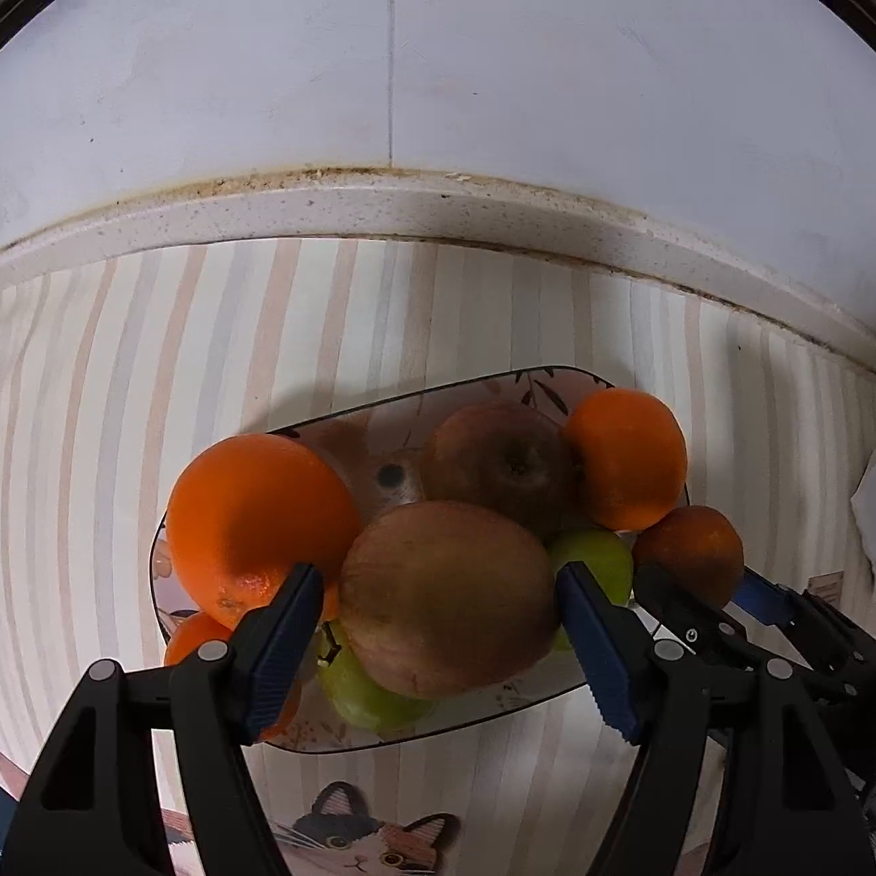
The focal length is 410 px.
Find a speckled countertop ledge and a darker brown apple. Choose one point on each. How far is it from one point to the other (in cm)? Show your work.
Speckled countertop ledge: pixel (408, 203), depth ≈ 18.6 cm
Darker brown apple: pixel (502, 465), depth ≈ 14.1 cm
Offset across the image ≈ 14.0 cm
Depth offset = 18.6 - 14.1 = 4.5 cm
Total distance = √(offset across the image² + depth offset²) = √(14.0² + 4.5²) = 14.7 cm
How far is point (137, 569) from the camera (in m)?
0.18
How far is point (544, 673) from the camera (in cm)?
17.7
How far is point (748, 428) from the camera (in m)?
0.22
